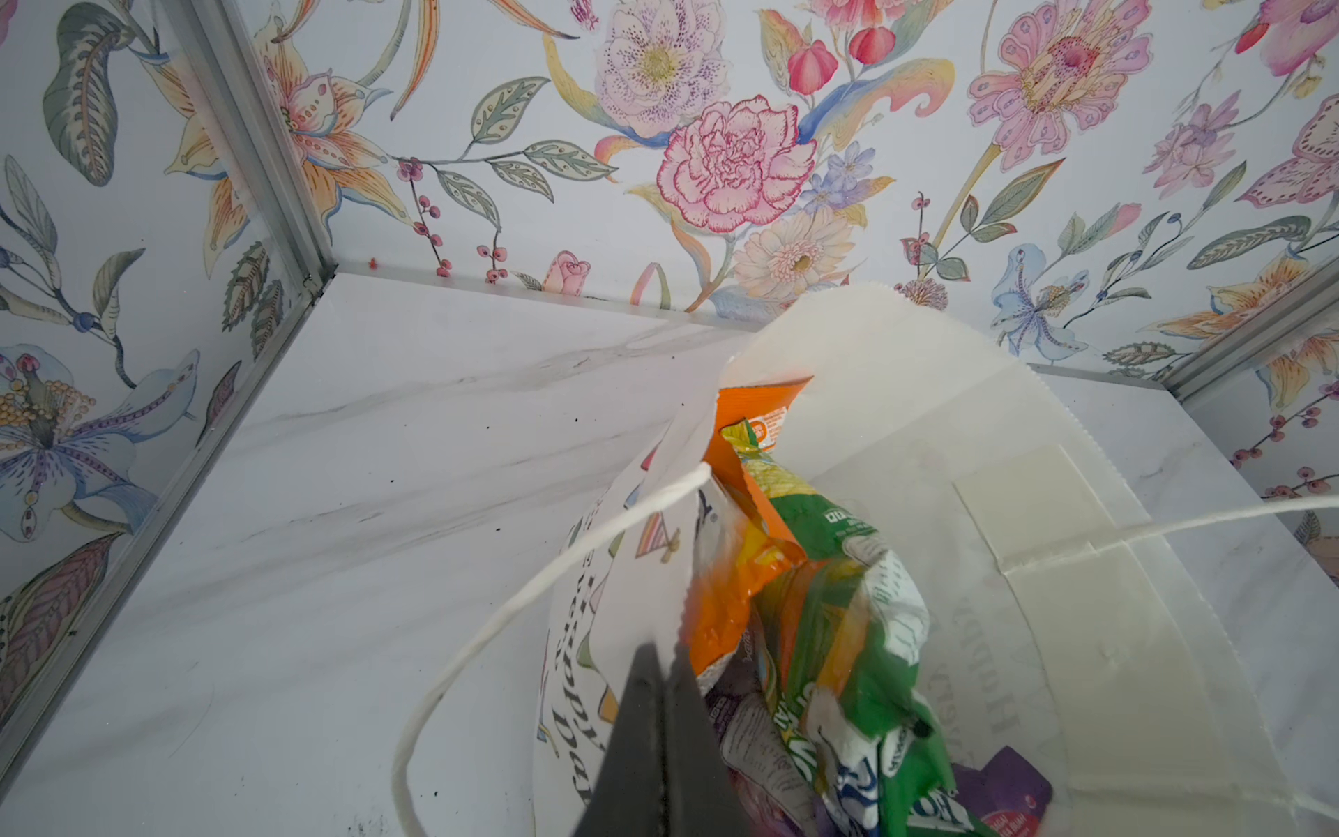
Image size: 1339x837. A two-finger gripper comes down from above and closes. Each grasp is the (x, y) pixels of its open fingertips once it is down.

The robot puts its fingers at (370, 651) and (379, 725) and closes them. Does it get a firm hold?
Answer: No

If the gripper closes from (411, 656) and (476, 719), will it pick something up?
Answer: Yes

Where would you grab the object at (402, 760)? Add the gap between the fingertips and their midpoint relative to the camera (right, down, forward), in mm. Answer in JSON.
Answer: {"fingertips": [[418, 674], [460, 707]], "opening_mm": 34, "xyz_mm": [-144, 170, 301]}

